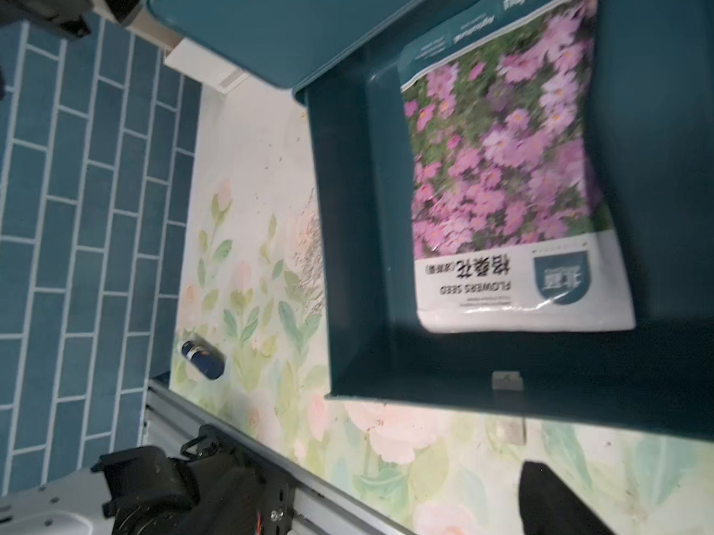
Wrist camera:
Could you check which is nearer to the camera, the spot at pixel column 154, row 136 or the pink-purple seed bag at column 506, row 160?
Going with the pink-purple seed bag at column 506, row 160.
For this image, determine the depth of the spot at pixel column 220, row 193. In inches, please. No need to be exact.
That's 23 inches.
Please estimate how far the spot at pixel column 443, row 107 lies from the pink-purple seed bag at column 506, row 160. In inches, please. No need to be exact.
Roughly 2 inches in a straight line.
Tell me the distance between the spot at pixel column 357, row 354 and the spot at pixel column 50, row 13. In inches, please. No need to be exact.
It's about 9 inches.
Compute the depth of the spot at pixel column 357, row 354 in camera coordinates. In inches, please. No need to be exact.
Roughly 9 inches.
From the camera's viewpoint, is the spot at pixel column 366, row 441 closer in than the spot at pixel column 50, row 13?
no
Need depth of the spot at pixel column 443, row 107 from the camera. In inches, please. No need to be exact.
The spot at pixel column 443, row 107 sits about 8 inches away.
